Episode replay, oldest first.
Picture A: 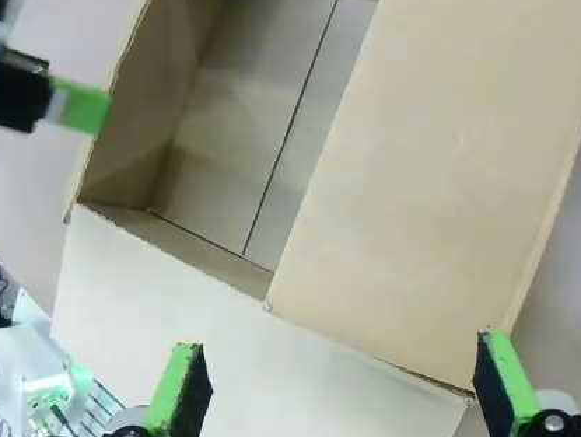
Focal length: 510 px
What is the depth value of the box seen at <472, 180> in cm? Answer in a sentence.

The depth is 24.0 centimeters.

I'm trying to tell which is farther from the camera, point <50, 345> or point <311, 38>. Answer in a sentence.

Point <50, 345>, it's more distant.

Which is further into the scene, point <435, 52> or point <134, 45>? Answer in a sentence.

Point <134, 45> is deeper.

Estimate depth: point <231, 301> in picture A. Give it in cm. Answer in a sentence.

The camera is 32.5 centimeters from point <231, 301> in picture A.

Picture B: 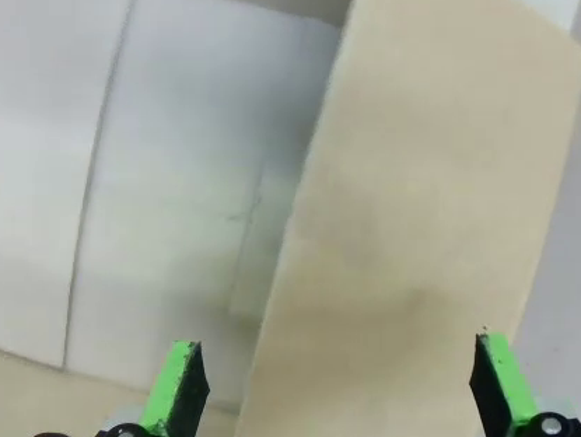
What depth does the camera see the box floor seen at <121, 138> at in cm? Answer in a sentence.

It's 28.3 centimeters away.

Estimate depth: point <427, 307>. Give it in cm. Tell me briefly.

Somewhere near 18.5 centimeters.

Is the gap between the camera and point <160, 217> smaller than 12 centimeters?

No.

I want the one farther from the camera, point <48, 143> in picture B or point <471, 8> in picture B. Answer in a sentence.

Point <48, 143> in picture B is further.

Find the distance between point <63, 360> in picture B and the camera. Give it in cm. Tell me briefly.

30.1 centimeters.

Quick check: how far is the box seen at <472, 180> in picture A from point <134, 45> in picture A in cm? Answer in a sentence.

The distance is about 29.3 centimeters.

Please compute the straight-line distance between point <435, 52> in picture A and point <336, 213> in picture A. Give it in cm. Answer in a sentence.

It's about 9.7 centimeters.

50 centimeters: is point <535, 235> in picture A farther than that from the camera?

No.

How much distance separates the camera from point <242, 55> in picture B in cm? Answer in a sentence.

Point <242, 55> in picture B sits about 28.0 centimeters away.

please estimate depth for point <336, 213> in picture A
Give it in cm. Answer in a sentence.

I'd estimate 25.4 centimeters.

